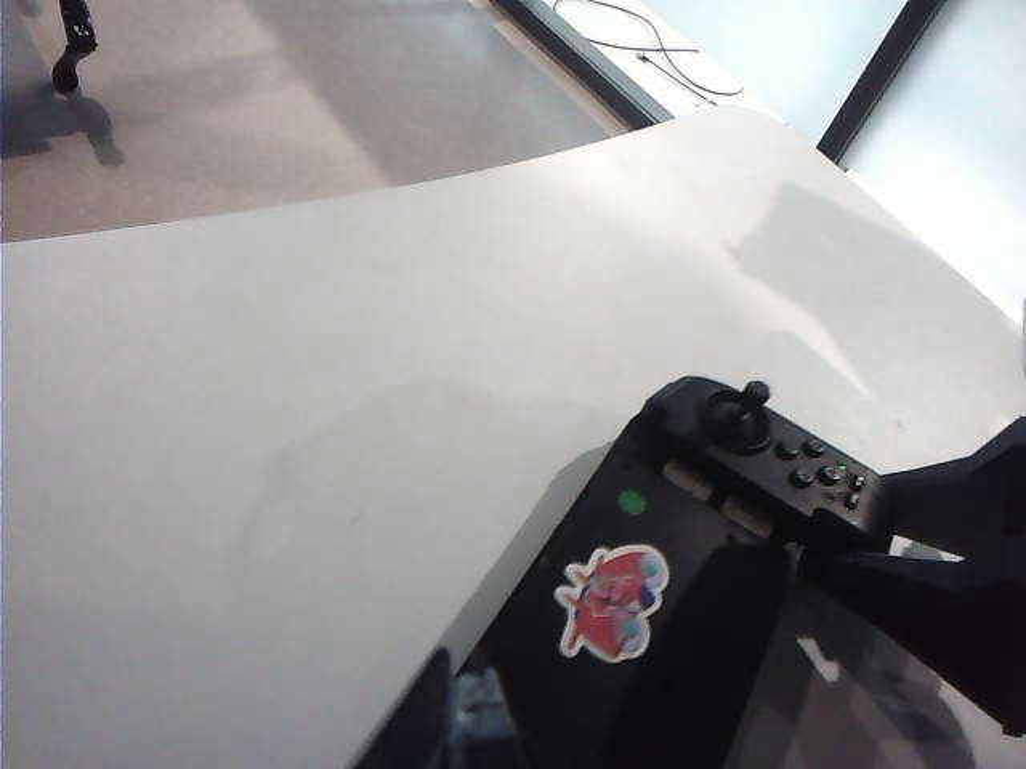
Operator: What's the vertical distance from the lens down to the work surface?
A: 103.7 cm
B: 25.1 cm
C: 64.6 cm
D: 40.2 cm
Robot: B: 25.1 cm
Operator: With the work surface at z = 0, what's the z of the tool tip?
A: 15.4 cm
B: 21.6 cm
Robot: A: 15.4 cm
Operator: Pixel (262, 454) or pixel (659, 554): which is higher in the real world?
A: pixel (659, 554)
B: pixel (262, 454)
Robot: A: pixel (659, 554)
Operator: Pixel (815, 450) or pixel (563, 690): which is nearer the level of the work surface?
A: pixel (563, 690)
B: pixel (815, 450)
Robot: A: pixel (563, 690)
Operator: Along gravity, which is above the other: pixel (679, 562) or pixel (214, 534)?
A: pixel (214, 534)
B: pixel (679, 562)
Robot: B: pixel (679, 562)
